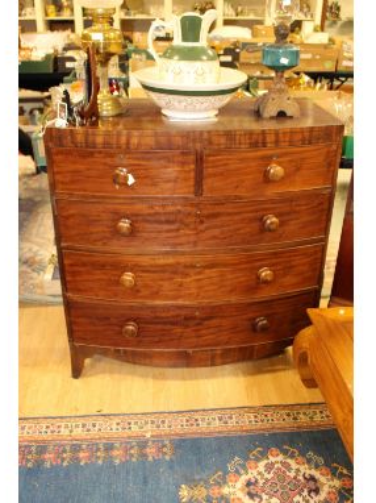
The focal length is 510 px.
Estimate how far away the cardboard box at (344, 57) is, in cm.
398.6
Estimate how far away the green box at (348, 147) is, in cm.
261.5
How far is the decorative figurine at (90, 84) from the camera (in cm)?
149.1
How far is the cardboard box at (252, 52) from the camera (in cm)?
376.2
